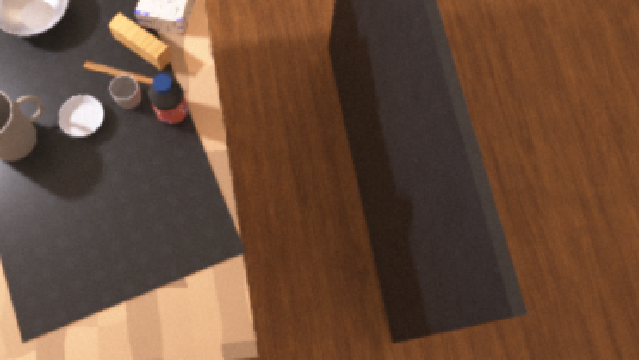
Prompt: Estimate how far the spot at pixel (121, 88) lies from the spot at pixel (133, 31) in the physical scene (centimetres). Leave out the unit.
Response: 11

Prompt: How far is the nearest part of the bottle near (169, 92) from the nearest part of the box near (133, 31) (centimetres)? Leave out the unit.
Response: 6

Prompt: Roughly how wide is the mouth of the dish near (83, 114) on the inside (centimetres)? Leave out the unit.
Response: 8

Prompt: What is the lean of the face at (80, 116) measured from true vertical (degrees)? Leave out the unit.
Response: 89

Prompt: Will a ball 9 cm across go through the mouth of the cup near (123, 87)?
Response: no

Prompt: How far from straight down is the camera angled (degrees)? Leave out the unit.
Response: 18

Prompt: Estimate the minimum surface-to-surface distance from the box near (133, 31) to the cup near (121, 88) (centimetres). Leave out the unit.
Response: 5

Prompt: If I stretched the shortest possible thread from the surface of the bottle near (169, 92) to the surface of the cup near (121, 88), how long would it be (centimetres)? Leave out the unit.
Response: 3

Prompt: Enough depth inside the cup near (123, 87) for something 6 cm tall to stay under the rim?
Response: no

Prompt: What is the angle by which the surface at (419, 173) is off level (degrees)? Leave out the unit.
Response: 90

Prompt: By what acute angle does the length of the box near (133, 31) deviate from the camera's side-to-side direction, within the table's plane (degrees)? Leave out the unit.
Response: 36

